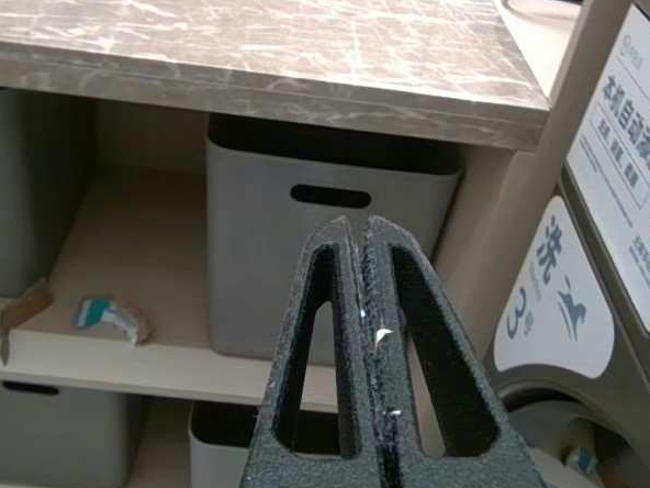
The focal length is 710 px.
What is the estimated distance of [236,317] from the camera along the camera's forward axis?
79.5 centimetres

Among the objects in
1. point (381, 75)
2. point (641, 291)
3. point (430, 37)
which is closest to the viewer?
point (641, 291)

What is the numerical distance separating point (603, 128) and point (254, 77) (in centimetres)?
23.7

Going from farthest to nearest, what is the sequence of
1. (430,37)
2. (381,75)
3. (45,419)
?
(45,419), (430,37), (381,75)

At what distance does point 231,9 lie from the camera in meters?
0.599

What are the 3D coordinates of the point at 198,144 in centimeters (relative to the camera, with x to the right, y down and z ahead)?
(-19.2, -14.8, 106.0)

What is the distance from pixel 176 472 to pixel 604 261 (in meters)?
0.917

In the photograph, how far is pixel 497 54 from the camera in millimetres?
599

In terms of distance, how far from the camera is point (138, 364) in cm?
81.1

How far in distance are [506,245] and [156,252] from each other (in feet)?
1.715

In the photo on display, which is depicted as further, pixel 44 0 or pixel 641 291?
pixel 44 0

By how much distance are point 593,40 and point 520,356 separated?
0.711 feet

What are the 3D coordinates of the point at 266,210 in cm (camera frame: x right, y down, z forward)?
(-6.0, -3.2, 69.4)

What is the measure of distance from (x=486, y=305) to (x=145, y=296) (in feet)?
1.485

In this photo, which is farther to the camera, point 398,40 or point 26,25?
point 398,40

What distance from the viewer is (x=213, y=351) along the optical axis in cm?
84.2

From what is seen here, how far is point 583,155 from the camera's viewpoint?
0.429 metres

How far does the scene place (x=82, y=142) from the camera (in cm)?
97.8

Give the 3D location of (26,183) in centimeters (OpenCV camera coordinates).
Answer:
(-32.9, -6.7, 76.9)

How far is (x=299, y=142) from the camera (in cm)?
70.0

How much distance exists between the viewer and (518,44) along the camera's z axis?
0.626m

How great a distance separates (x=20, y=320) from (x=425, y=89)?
1.844 ft

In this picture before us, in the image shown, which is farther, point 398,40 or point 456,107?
point 398,40
